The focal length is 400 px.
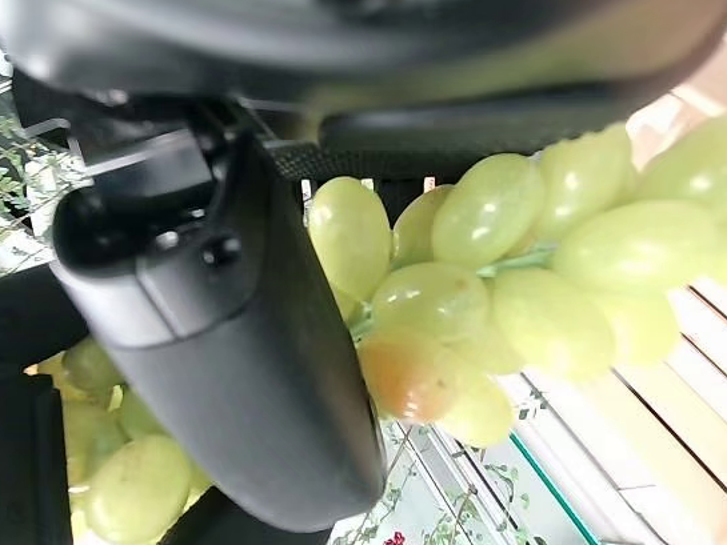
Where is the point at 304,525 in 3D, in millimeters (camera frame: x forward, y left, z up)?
(83, 13, -55)

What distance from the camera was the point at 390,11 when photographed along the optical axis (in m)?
0.046

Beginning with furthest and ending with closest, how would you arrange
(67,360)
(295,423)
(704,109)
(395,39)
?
1. (704,109)
2. (67,360)
3. (295,423)
4. (395,39)

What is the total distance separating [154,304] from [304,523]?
0.059m

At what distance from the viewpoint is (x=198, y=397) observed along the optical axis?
0.206 ft

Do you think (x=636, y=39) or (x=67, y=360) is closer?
(x=636, y=39)

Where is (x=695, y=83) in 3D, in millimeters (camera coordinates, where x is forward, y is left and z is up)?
(277, -216, 123)

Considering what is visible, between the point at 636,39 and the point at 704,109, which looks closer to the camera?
the point at 636,39

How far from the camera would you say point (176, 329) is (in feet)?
0.183

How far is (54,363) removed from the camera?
0.102 m

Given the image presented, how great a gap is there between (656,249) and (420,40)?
0.082 metres

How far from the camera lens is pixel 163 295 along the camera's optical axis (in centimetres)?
5.4

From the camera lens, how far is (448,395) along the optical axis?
90mm

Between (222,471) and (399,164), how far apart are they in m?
0.070

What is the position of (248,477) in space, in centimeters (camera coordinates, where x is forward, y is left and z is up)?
(7.3, 2.2, -3.9)

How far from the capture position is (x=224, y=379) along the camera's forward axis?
0.204 feet

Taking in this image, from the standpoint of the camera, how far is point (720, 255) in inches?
4.02

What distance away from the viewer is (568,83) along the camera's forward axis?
58 mm

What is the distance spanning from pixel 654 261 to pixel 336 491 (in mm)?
91

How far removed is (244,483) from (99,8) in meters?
0.075

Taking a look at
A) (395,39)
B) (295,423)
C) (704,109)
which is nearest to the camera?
(395,39)

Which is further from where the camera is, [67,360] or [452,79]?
[67,360]

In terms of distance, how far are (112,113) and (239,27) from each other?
0.073 ft
